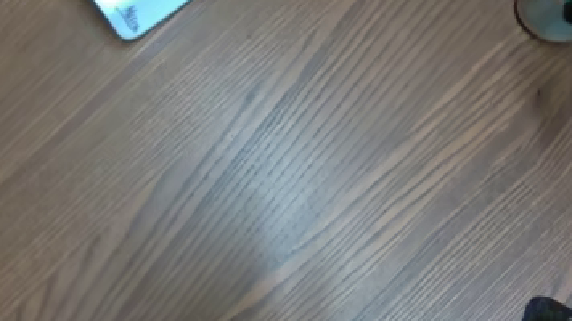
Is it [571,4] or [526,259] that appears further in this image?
[526,259]

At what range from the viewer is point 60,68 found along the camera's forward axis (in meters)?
0.447

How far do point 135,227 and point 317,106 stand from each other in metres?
0.184

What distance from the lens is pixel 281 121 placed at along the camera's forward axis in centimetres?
45.0

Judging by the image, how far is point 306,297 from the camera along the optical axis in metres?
0.426

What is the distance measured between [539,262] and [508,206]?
49 mm

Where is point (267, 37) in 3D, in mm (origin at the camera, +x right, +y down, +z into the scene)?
(-17, -109, 462)

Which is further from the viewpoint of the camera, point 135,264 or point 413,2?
point 413,2

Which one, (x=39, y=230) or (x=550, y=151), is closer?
(x=39, y=230)

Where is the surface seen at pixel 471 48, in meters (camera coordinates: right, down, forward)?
(0.160, -0.098, 0.469)

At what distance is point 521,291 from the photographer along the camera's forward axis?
1.435 feet

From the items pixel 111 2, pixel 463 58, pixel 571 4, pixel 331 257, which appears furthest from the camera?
pixel 463 58

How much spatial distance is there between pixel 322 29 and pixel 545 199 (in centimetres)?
23.4

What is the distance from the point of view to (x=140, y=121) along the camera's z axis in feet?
1.453

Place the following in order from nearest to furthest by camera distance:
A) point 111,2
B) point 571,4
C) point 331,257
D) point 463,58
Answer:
point 571,4 → point 111,2 → point 331,257 → point 463,58

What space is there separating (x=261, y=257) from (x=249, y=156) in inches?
3.32

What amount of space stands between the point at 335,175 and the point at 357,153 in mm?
27

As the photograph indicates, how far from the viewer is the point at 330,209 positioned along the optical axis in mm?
439

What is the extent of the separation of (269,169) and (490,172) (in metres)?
0.184

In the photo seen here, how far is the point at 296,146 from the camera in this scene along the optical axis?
17.58 inches

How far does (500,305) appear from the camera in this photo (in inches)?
17.10

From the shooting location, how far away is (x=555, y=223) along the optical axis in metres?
0.448

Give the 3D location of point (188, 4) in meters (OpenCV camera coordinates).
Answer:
(-0.089, -0.142, 0.463)
